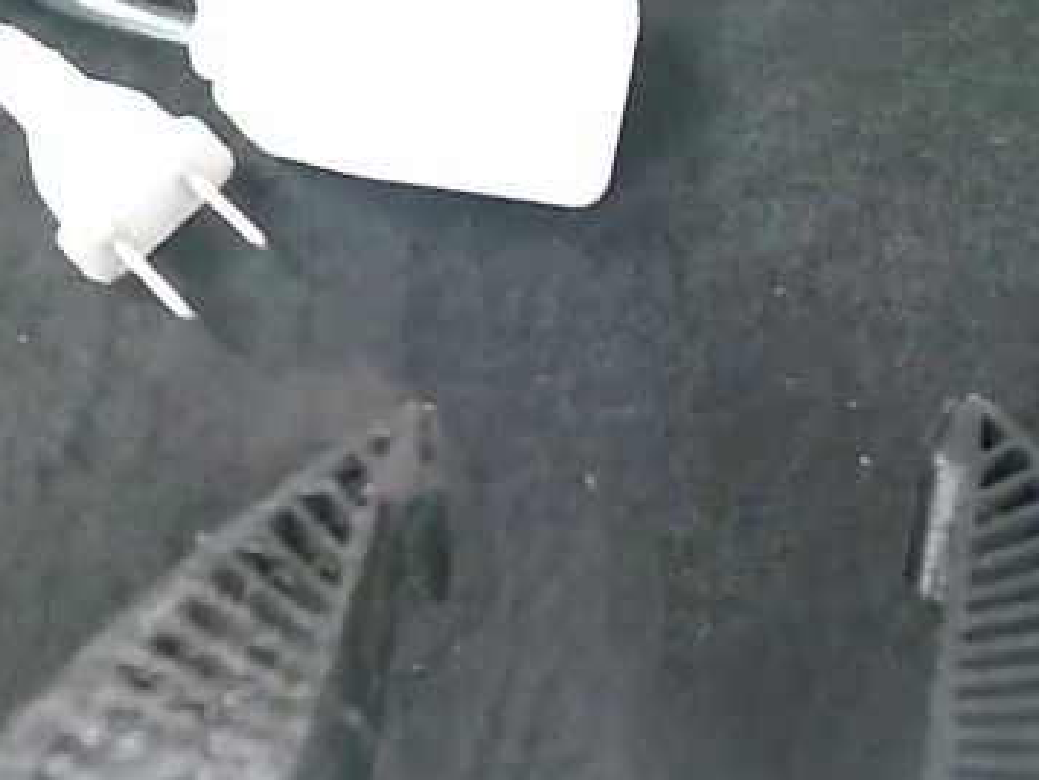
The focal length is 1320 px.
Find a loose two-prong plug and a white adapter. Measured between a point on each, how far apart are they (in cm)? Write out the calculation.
Loose two-prong plug: at (94, 167), depth ≈ 17.3 cm
White adapter: at (417, 48), depth ≈ 16.4 cm
Offset across the image ≈ 4.5 cm
Depth offset = 17.3 - 16.4 = 0.9 cm
Total distance = √(offset across the image² + depth offset²) = √(4.5² + 0.9²) = 4.6 cm
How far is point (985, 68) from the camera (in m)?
0.17
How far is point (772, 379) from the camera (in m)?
0.17
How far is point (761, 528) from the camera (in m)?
0.16
